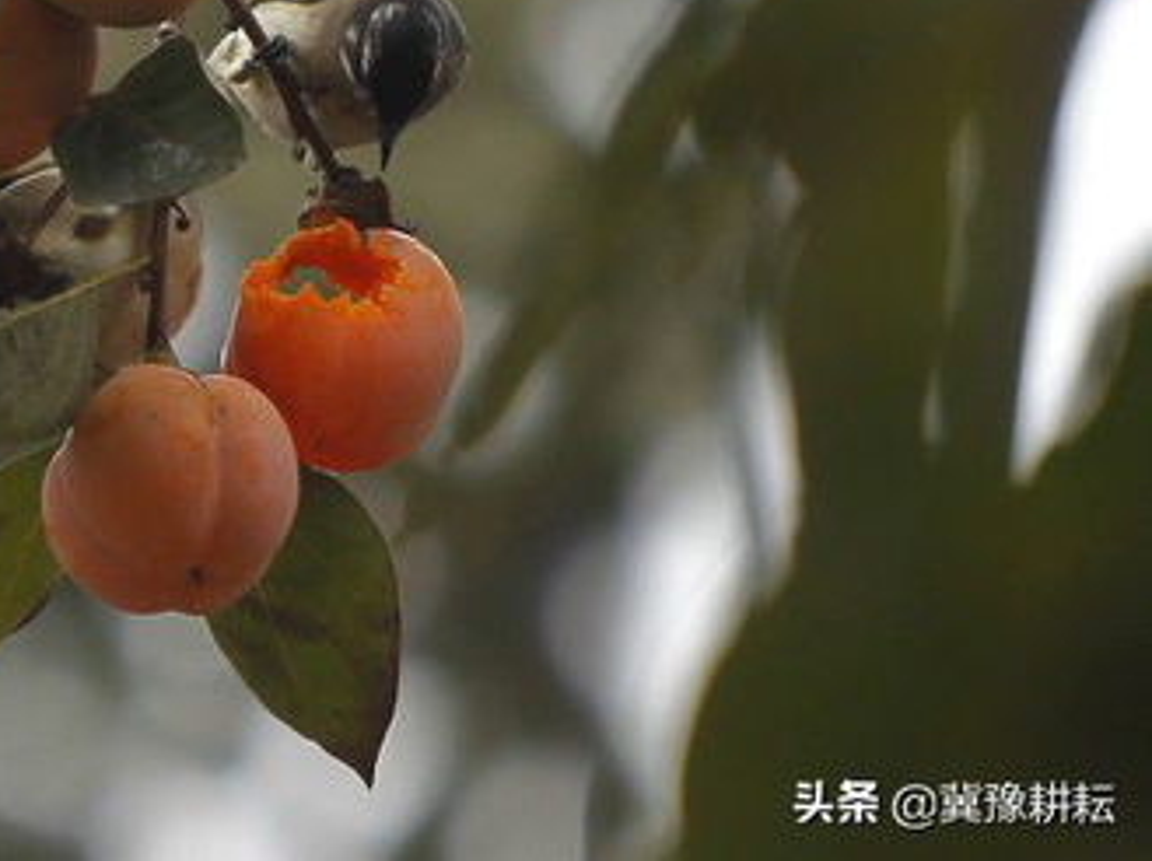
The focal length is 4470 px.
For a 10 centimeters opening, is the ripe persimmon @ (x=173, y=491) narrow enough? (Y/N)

Y

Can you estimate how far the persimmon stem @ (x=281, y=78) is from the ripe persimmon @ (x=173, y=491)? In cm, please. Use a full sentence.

The distance of the ripe persimmon @ (x=173, y=491) from the persimmon stem @ (x=281, y=78) is about 11.3 centimeters.

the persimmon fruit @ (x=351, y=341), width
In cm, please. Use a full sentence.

The real width of the persimmon fruit @ (x=351, y=341) is roughly 5.1 centimeters.

